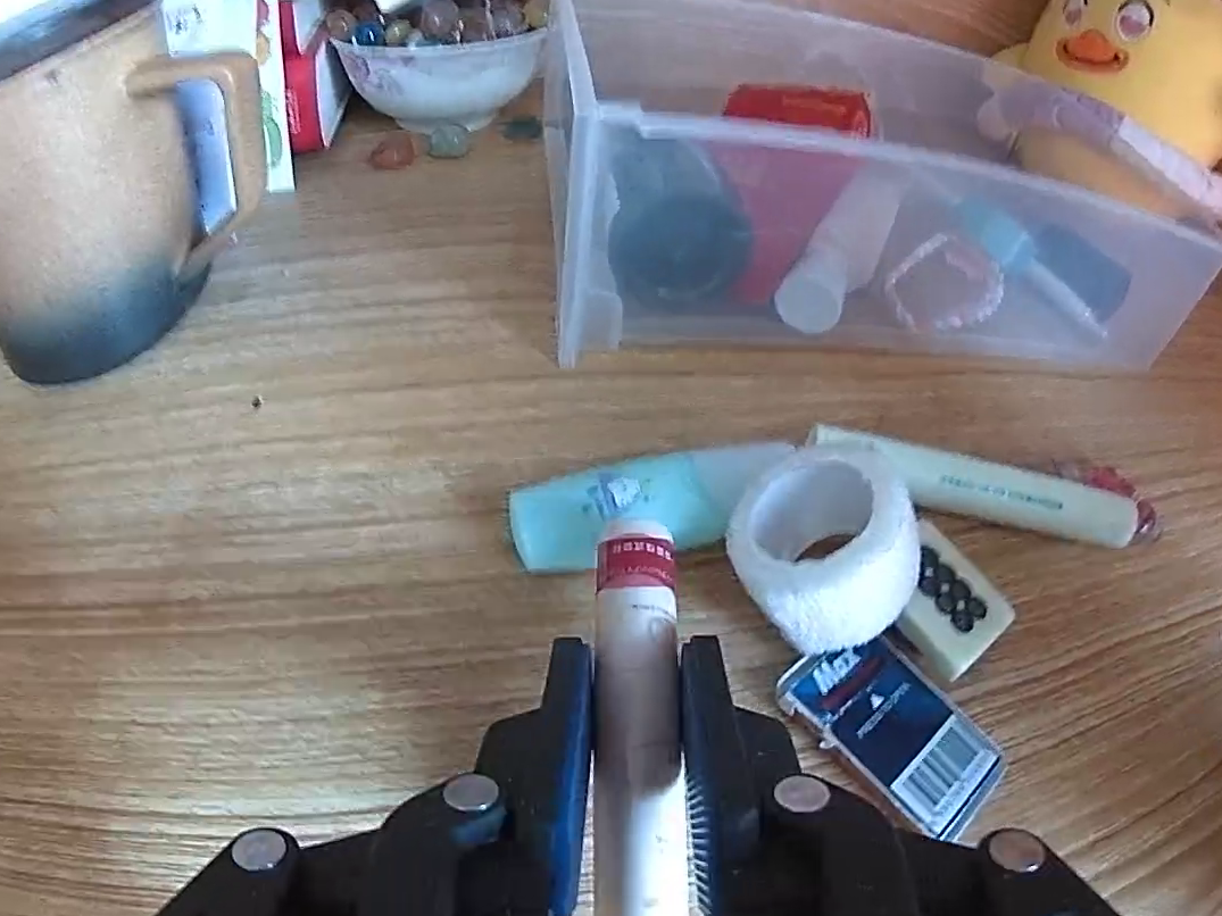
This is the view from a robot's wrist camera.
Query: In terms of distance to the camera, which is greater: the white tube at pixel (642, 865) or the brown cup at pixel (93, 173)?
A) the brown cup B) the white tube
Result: A)
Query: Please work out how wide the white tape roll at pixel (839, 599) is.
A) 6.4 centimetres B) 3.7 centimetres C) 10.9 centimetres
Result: B)
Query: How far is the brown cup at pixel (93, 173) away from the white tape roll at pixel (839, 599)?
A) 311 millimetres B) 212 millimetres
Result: B)
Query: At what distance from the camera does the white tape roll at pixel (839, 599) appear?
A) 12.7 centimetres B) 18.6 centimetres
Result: A)
